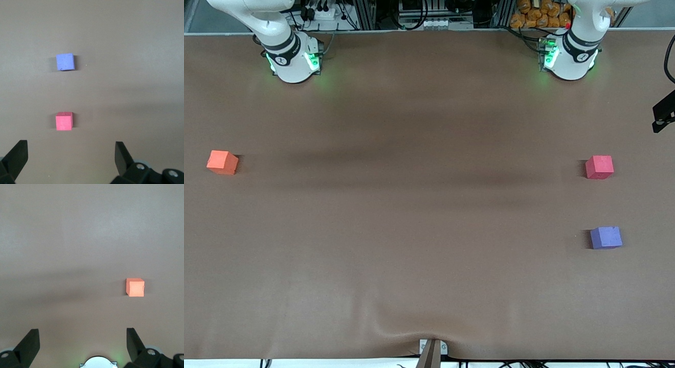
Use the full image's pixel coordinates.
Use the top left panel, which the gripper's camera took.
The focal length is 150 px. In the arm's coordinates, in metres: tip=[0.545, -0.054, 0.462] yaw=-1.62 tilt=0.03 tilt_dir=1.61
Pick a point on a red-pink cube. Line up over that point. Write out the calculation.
Red-pink cube: at (64, 121)
Going straight down, the gripper lands at: (82, 98)
Offset right in the picture ≈ -0.070 m
Offset up in the picture ≈ -0.086 m
Picture right, in the arm's axes = (cos(yaw), sin(yaw)) = (cos(-1.62), sin(-1.62)) = (-0.049, -0.999)
Picture up, in the arm's axes = (-sin(yaw), cos(yaw)) = (0.999, -0.049)
Move = offset right × picture right + offset up × picture up = -0.070 × (-0.049, -0.999) + (-0.086) × (0.999, -0.049) = (-0.082, 0.074) m
Target = tip + move = (0.545, -0.054) + (-0.082, 0.074) = (0.463, 0.020) m
Length of the move = √((-0.082)² + 0.074²) = 0.110 m
Lined up to begin with (within 0.02 m)? 0.110 ≥ 0.02, so no
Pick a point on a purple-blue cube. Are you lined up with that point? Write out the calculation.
Purple-blue cube: at (64, 62)
Going straight down, the gripper lands at: (82, 98)
Offset right in the picture ≈ -0.061 m
Offset up in the picture ≈ 0.144 m
Picture right, in the arm's axes = (cos(yaw), sin(yaw)) = (cos(-1.62), sin(-1.62)) = (-0.049, -0.999)
Picture up, in the arm's axes = (-sin(yaw), cos(yaw)) = (0.999, -0.049)
Move = offset right × picture right + offset up × picture up = -0.061 × (-0.049, -0.999) + 0.144 × (0.999, -0.049) = (0.147, 0.054) m
Target = tip + move = (0.545, -0.054) + (0.147, 0.054) = (0.692, 0.000) m
Length of the move = √(0.147² + 0.054²) = 0.157 m
Lined up (within 0.02 m)? 0.157 ≥ 0.02, so no
